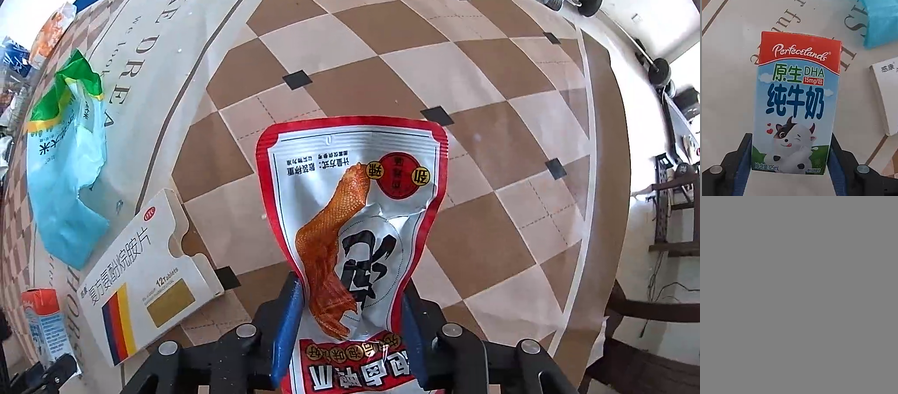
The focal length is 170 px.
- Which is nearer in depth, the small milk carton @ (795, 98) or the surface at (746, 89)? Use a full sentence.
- Of the small milk carton @ (795, 98) and the surface at (746, 89), the shallower in depth is the small milk carton @ (795, 98).
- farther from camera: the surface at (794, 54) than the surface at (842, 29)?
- no
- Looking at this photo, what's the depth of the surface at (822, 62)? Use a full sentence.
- Looking through the camera, the surface at (822, 62) is about 9.2 centimetres away.
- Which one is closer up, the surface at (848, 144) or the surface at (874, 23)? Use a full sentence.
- Between the surface at (848, 144) and the surface at (874, 23), the one that comes first in depth is the surface at (874, 23).
